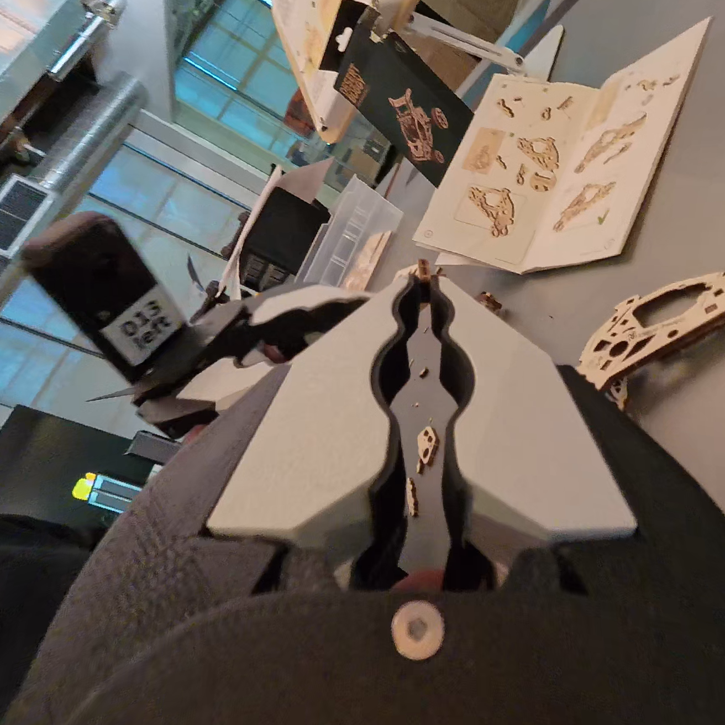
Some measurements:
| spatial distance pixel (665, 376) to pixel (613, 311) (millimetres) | 51 |
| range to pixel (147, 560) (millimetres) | 67 |
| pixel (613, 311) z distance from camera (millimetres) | 208 |
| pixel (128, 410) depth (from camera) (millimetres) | 4930 |
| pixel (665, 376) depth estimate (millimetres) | 168 |
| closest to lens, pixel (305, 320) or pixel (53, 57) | pixel (305, 320) |
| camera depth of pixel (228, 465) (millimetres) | 78 |
